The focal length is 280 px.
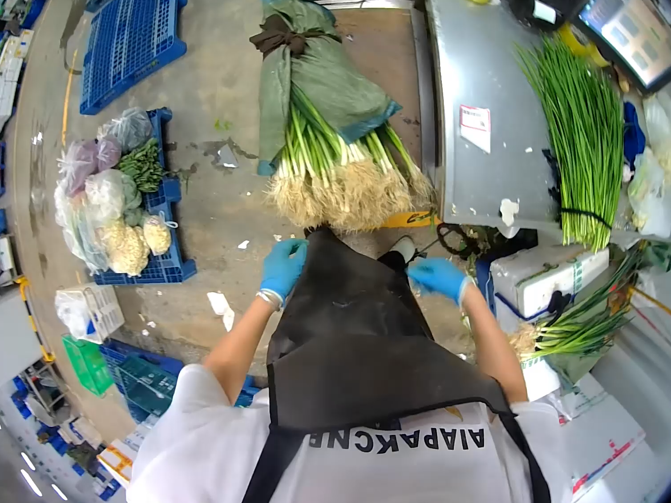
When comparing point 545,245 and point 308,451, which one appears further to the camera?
point 545,245

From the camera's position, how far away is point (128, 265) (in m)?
1.253

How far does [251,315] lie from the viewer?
436 millimetres

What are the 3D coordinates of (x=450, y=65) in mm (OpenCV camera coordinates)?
(252, -395, 448)

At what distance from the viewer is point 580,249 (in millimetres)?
696

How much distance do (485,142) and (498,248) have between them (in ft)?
3.143

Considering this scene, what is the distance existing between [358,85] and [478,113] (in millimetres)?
277

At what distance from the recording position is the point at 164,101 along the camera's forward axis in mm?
1271

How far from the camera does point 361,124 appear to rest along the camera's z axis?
565 mm

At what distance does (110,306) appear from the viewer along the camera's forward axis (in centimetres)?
167.1

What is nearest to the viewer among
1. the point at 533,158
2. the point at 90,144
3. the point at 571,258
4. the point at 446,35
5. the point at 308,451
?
the point at 308,451

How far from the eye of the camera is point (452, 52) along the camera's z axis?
43.9cm

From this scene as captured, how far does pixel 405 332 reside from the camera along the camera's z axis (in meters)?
0.518

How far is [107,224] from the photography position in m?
1.073

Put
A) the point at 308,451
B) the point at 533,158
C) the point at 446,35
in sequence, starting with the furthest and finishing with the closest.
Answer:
the point at 533,158 > the point at 446,35 > the point at 308,451

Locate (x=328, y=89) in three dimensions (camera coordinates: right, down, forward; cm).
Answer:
(-1.2, -36.0, 53.3)

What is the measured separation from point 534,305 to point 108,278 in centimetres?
242.9

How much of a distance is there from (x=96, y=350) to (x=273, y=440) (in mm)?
2628

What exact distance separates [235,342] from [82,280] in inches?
105.86

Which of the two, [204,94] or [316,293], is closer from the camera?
[316,293]

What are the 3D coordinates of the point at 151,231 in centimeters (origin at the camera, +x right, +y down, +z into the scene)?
(-100.3, -10.6, 124.8)

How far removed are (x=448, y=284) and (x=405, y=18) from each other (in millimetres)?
791

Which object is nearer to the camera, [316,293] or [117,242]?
[316,293]
